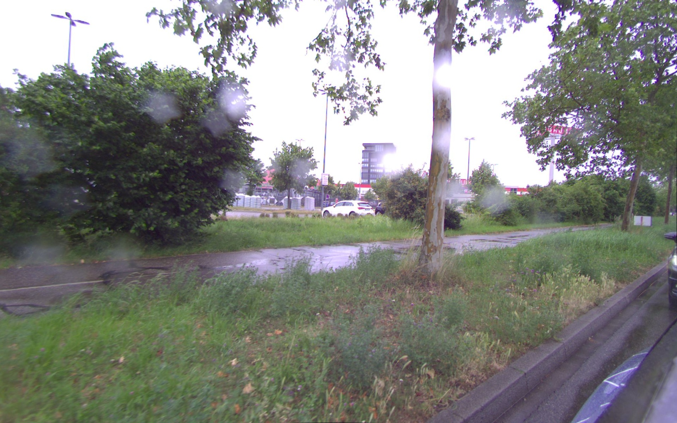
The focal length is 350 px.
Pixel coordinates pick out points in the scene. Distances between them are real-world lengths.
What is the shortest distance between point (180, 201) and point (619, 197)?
144 feet

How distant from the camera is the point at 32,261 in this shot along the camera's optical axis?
7068mm

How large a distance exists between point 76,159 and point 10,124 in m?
1.56

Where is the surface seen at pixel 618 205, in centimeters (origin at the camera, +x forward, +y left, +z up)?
(3743, -3049, 17)

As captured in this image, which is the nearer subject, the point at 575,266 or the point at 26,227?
the point at 575,266

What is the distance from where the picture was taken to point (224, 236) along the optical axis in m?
10.4

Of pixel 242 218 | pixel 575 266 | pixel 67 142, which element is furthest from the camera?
pixel 242 218

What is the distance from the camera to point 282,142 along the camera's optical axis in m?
37.3

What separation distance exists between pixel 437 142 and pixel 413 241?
1.64 m

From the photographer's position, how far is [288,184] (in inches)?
1471

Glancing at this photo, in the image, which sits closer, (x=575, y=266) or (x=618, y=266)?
(x=575, y=266)

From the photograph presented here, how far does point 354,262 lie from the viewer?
7.86 metres

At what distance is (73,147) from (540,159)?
1954cm

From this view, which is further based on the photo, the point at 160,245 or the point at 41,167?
the point at 160,245

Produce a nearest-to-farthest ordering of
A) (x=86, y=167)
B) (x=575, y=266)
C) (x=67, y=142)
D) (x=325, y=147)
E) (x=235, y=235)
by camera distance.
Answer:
(x=575, y=266) < (x=67, y=142) < (x=86, y=167) < (x=235, y=235) < (x=325, y=147)

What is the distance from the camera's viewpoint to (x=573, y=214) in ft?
99.8

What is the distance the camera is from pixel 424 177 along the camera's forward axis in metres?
19.1

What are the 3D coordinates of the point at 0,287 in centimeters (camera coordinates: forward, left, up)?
(531, 507, -117)

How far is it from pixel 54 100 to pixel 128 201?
10.8ft

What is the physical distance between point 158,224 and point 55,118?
11.5 feet

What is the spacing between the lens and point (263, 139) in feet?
32.6

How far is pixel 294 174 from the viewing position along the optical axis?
38.6 m

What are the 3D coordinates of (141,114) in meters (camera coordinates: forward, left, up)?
(8.26, 4.55, 2.12)
